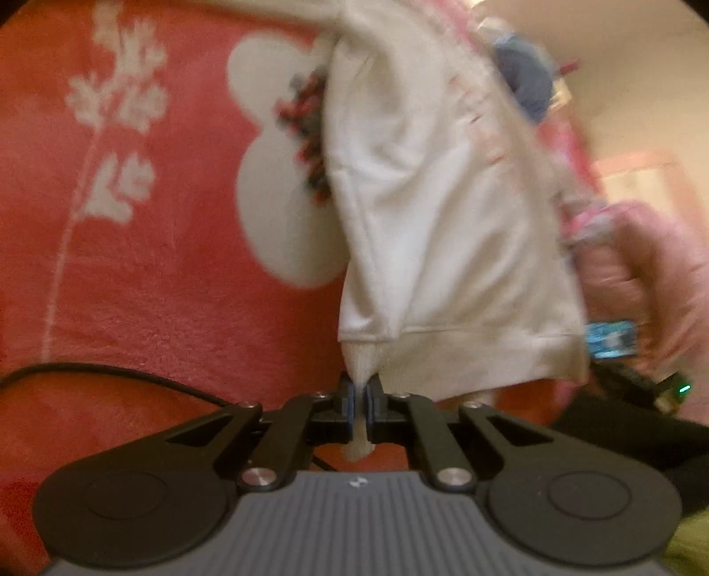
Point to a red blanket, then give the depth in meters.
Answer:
(155, 274), 0.147 meters

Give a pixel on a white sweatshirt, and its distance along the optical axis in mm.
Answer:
[425,212], 190 mm

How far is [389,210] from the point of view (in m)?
0.18

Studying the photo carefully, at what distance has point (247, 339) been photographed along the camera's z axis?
0.18m

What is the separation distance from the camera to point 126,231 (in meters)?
0.14

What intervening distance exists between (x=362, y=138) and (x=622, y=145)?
6.315 ft

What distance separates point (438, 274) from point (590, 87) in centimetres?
224.2

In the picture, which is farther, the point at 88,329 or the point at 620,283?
the point at 620,283

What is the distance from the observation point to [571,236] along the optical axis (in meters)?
0.58

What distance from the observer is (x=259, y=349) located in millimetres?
180

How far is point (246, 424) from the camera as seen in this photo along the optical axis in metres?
0.08

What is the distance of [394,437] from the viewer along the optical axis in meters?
0.10

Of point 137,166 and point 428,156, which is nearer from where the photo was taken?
point 137,166

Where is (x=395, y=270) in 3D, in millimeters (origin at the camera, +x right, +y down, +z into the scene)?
(20, -19, 166)

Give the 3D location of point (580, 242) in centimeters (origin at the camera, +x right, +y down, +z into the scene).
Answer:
(46.3, -13.7, 57.0)

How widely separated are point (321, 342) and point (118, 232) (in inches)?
5.30

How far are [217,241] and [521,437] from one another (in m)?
0.17

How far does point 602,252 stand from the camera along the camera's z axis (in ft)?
1.76

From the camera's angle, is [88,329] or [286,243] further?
[286,243]
